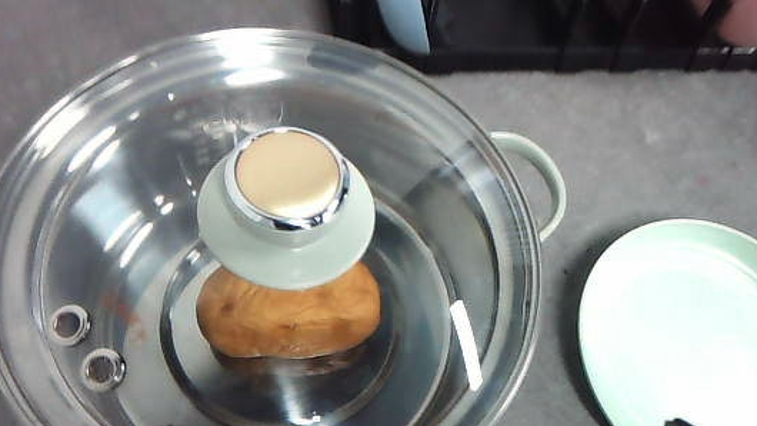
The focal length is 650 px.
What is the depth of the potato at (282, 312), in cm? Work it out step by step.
Actual span ≈ 9.3 cm
Edge pixels: (197, 315), (379, 309)
Span in the image = √((379 - 197)² + (315 - 309)²) = 182 px
Depth = focal length · actual span / span in the image = 650 · 9.3 / 182 = 33.2 cm
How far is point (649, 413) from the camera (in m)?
0.450
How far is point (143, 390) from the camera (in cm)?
32.8
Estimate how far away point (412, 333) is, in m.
0.404
